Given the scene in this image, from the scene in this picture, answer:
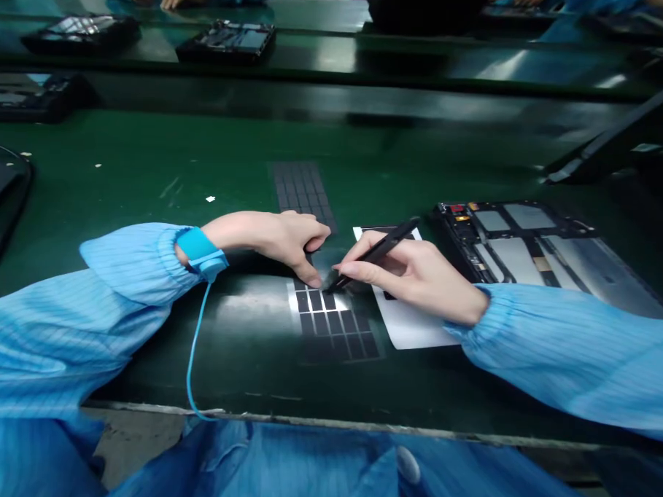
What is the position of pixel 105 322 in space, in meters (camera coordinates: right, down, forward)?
(-0.132, 0.058, 0.108)

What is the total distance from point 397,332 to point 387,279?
82 millimetres

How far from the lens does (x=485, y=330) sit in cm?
17.1

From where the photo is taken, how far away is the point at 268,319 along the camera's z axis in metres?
0.199

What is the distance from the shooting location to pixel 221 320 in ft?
0.629

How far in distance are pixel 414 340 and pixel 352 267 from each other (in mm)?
109

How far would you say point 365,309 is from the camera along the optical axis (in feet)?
0.734

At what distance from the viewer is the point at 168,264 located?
12.5 centimetres

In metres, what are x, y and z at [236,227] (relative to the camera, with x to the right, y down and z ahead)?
(-0.065, -0.019, 0.144)

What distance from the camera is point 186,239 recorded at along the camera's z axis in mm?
138

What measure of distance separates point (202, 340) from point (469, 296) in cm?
21.0

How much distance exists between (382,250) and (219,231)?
0.119 meters

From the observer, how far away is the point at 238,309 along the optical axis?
0.198 meters

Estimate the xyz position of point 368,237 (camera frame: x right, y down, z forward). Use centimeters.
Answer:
(2.7, -1.2, 19.1)

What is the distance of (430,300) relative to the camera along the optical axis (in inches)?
6.57

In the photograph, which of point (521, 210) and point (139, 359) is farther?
point (521, 210)

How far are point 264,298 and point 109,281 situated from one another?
12.4cm

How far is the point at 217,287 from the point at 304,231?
0.378ft

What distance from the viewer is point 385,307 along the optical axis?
229 millimetres
